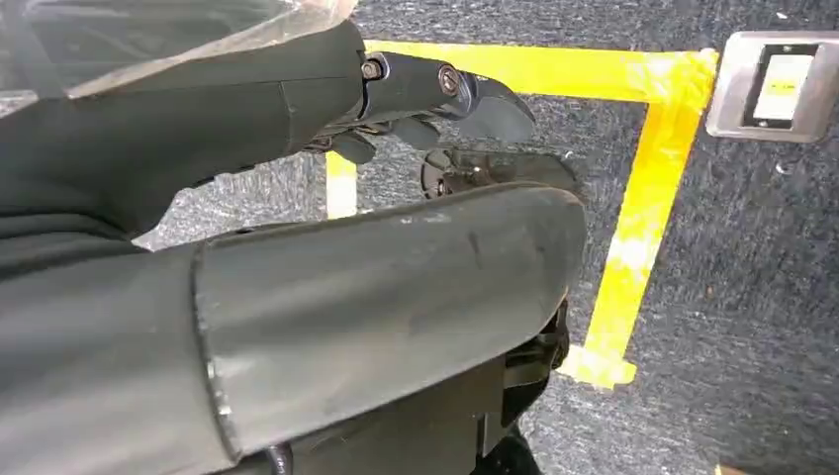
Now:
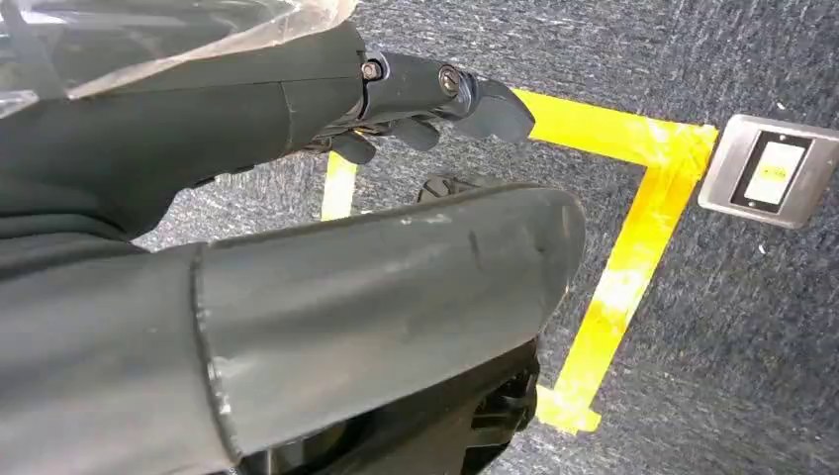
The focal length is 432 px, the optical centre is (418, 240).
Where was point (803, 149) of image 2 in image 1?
[811, 57]
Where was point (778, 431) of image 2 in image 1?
[819, 354]
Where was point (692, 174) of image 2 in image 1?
[696, 103]
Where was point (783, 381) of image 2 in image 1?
[818, 302]
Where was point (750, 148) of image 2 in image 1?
[754, 66]
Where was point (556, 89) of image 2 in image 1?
[545, 39]
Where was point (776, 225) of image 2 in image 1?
[791, 141]
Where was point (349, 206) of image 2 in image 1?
[355, 194]
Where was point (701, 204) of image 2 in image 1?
[711, 132]
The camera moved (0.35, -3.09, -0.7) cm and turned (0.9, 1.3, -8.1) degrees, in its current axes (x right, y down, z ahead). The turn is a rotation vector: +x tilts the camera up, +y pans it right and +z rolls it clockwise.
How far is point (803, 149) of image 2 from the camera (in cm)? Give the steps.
Match in image 1: (811, 57)
Lens distortion: small
Without the rotation = (811, 57) rotated by (-0.9, -1.3, 8.1) degrees = (812, 123)
Shift in y = 123 - 149 = -26 px
Pixels from centre = 123 - 240 = -117 px
Depth = (focal length · move down - pixels from centre · move ahead) / shift = (432 · (-3.09) - (-117) · (-0.7)) / (-26) = (-1334.88 - 81.9) / (-26) = -1416.78 / (-26) = 54.5 cm
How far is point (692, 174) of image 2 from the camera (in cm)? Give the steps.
Match in image 1: (696, 103)
Lens distortion: small
Without the rotation = (696, 103) rotated by (-0.9, -1.3, 8.1) degrees = (697, 151)
Shift in y = 151 - 174 = -23 px
Pixels from centre = 151 - 240 = -89 px
Depth = (focal length · move down - pixels from centre · move ahead) / shift = (432 · (-3.09) - (-89) · (-0.7)) / (-23) = (-1334.88 - 62.3) / (-23) = -1397.18 / (-23) = 60.7 cm
